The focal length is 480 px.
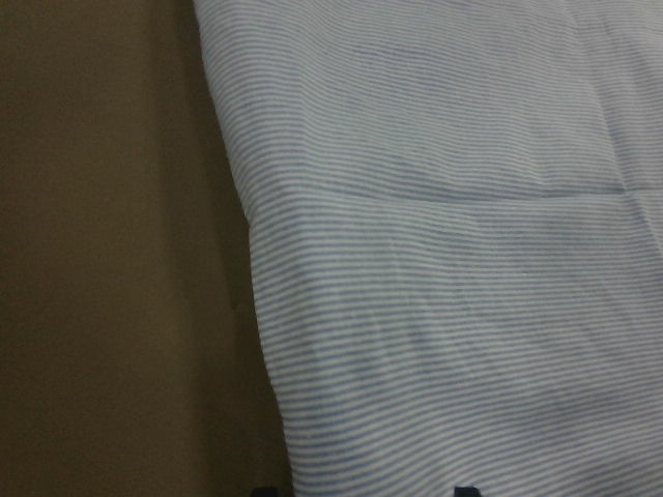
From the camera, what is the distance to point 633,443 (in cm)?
20.8

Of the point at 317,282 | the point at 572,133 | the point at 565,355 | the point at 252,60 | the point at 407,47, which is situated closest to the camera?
the point at 317,282

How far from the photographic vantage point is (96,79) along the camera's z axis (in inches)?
7.10

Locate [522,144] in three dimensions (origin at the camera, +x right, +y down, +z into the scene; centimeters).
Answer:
(9.5, -5.3, 24.0)

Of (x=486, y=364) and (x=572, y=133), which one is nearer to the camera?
(x=486, y=364)

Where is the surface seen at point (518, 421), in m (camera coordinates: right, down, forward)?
(0.073, 0.067, 0.188)

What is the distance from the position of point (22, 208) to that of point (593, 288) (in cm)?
23.8

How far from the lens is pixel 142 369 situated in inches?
6.13

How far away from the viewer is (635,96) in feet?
0.966

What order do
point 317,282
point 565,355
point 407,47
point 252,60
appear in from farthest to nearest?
point 407,47 > point 565,355 > point 252,60 > point 317,282

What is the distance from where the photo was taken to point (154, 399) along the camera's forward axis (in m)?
0.154

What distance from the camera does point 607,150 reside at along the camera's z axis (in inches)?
10.41

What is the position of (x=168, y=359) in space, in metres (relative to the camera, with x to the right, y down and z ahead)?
(-0.054, 0.036, 0.159)

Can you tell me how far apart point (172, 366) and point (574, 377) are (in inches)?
6.41

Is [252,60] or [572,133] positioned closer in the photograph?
[252,60]

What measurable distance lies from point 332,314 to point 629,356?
0.512 feet

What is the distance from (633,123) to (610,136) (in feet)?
0.088

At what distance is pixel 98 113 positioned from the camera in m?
0.177

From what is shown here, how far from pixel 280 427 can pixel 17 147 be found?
13.1 cm

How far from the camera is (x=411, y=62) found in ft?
0.750

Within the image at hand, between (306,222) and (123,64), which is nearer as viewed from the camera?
(306,222)

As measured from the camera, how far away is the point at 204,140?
0.617 ft

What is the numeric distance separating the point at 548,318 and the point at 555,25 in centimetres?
18.9
